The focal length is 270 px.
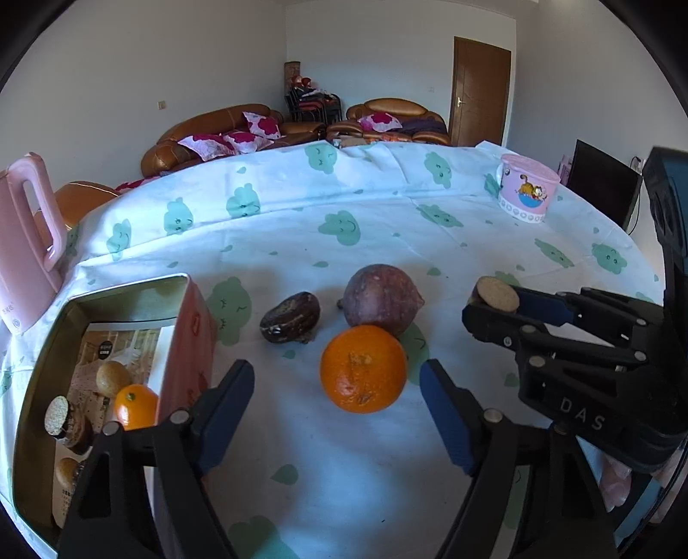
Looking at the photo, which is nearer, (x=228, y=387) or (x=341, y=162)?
(x=228, y=387)

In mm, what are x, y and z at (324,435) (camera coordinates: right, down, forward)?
(-7, 76, 127)

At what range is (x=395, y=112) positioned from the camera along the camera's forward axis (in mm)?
2857

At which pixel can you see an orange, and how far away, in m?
(363, 369), 0.111 m

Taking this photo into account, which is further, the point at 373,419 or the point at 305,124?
the point at 305,124

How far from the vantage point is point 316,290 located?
0.21 metres

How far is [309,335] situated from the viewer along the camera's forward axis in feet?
0.58

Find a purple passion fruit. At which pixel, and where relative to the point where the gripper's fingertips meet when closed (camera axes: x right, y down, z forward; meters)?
(381, 299), offset (0.025, -0.032, 0.016)

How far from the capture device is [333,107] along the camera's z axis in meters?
3.14

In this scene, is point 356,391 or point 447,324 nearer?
point 356,391

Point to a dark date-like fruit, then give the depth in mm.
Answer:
[290,316], 156 mm

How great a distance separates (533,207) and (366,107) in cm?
364.1

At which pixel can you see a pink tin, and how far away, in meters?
(185, 336), 0.129 meters

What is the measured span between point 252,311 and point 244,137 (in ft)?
8.25

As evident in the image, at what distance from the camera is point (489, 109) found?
106.46 inches

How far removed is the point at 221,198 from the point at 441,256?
27.0 cm

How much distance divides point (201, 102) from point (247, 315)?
309.1 cm

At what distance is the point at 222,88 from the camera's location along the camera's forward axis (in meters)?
2.15

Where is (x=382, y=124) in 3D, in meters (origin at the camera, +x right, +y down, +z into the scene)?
(0.549, -2.061, 2.670)

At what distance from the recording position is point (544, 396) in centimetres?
6.6

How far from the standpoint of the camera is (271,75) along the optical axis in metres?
2.78
